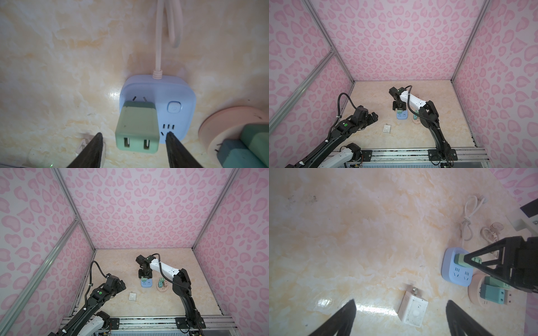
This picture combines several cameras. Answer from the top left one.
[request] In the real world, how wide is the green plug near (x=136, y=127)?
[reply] Around 3.9 centimetres
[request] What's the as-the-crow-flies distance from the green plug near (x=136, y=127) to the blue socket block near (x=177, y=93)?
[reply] Around 6.2 centimetres
